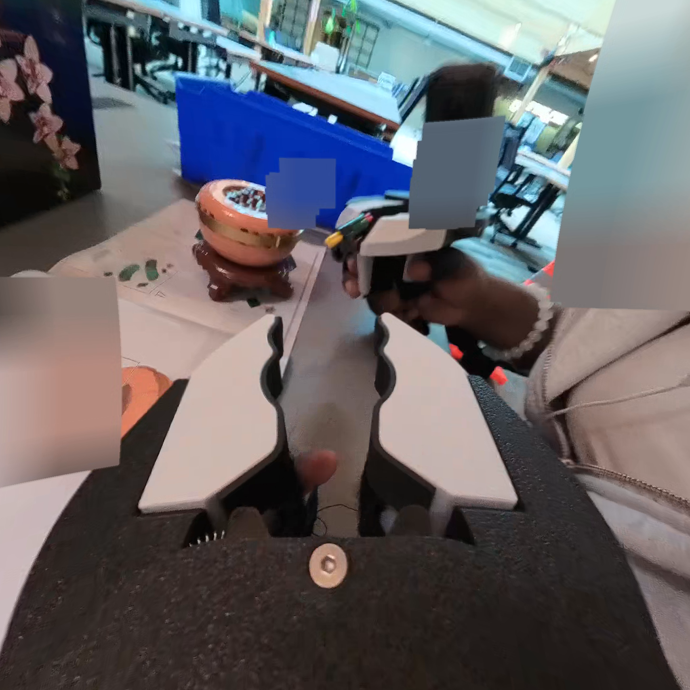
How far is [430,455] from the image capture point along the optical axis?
2.83 inches

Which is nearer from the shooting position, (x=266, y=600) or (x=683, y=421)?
(x=266, y=600)

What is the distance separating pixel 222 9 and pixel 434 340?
269.60 inches

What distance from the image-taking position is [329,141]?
357 millimetres

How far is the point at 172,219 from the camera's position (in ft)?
1.059

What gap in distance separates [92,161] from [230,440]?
36.4cm

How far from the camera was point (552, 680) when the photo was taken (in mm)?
41

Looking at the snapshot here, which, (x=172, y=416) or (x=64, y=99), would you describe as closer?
(x=172, y=416)

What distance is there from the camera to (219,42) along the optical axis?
316.4 centimetres

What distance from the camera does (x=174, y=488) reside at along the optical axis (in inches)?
2.51

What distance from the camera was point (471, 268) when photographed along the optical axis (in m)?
0.249

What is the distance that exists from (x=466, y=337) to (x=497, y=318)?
3.4 cm

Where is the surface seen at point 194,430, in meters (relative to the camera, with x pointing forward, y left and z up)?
(0.076, 0.036, -0.020)

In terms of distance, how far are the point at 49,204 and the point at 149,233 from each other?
78 mm

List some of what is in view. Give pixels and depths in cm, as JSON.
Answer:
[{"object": "instruction booklet", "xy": [176, 308], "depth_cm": 23.1}, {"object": "peach lego pot", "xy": [243, 229], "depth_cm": 22.1}, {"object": "blue bin", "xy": [260, 136], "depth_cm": 35.4}]

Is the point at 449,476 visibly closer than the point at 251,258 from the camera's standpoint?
Yes

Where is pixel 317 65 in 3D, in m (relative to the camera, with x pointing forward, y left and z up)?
(4.777, 0.430, 4.174)

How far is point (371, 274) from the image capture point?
0.211m
